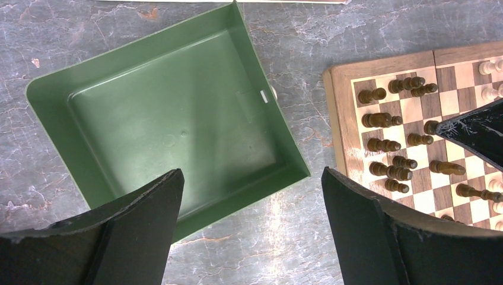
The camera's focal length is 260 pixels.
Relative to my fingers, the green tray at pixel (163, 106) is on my left.
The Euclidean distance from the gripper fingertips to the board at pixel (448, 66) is 33 centimetres.
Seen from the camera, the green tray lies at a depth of 29 centimetres.
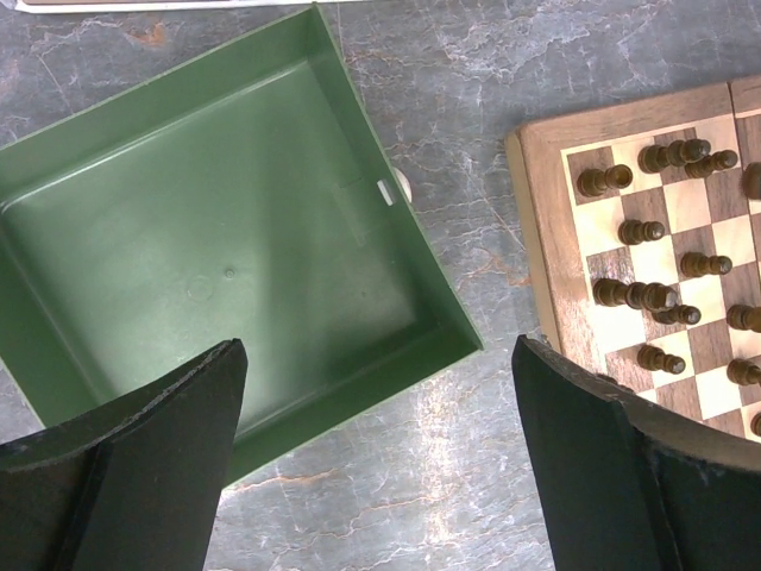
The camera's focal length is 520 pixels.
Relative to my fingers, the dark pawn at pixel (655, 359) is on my right.
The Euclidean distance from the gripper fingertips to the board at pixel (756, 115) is 32 centimetres.
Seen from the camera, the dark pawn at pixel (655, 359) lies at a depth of 31 centimetres.
